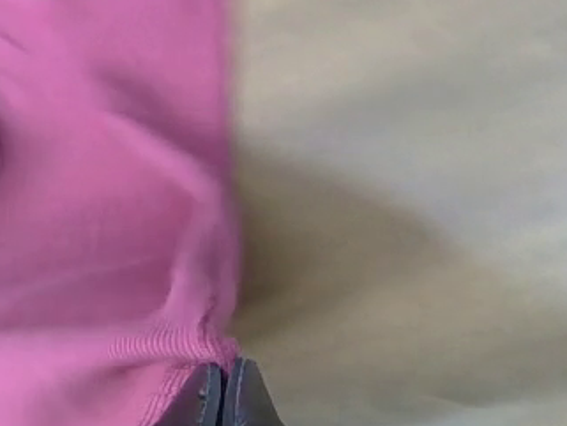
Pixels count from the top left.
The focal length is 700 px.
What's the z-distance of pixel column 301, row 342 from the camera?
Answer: About 0.360 m.
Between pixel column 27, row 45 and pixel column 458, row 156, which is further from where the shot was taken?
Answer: Pixel column 27, row 45.
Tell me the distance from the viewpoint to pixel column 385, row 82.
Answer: About 0.353 m.
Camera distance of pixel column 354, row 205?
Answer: About 0.354 m.
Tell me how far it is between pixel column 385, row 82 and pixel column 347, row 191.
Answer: About 0.056 m.
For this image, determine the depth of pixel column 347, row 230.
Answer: About 0.355 m.
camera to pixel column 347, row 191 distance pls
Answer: About 0.357 m.
